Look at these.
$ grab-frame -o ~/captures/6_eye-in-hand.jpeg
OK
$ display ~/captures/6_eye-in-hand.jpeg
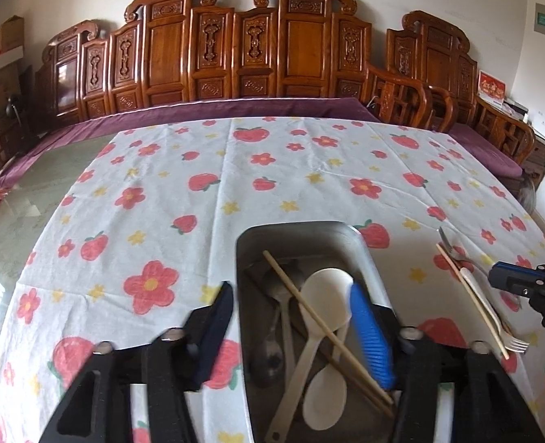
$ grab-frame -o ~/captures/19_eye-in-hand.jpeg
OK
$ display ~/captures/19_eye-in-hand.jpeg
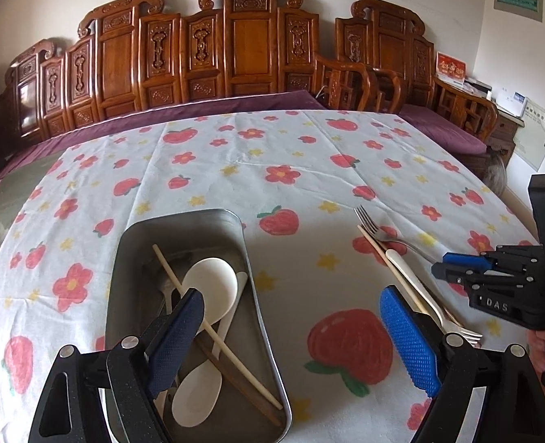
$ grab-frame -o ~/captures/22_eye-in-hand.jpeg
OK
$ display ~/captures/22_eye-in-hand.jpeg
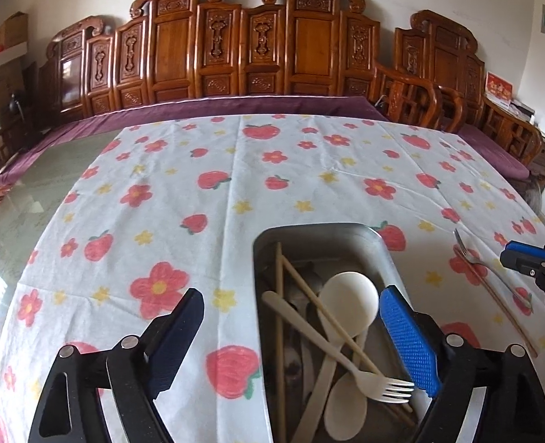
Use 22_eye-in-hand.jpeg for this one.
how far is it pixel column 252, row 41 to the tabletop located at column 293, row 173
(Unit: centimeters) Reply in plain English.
The distance from pixel column 252, row 41 to the tabletop located at column 293, row 173 is 99.7 cm.
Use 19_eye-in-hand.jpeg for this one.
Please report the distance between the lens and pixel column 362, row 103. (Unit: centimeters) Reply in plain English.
Measured from the camera, pixel column 362, row 103 is 73.6 cm away.
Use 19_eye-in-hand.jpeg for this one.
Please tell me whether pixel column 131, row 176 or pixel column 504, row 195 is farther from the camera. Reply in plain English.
Comparing pixel column 131, row 176 with pixel column 504, row 195, the object at greater depth is pixel column 504, row 195.
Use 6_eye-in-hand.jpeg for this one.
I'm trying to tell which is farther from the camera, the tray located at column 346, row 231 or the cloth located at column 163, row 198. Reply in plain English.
Of the tray located at column 346, row 231 and the cloth located at column 163, row 198, the one sitting further away is the cloth.
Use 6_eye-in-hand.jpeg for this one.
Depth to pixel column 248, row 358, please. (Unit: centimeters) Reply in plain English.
Pixel column 248, row 358 appears at a camera distance of 19.7 cm.
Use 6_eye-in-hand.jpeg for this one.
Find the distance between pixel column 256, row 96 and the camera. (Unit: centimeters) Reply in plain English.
The depth of pixel column 256, row 96 is 113.5 cm.
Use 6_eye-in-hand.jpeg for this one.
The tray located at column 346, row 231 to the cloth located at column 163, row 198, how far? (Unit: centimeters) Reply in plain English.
Measured point to point, the tray located at column 346, row 231 and the cloth located at column 163, row 198 are 27.2 cm apart.
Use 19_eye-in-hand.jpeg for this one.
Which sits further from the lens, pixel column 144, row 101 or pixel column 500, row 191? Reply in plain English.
Depth comparison of pixel column 500, row 191 and pixel column 144, row 101: the farther is pixel column 500, row 191.
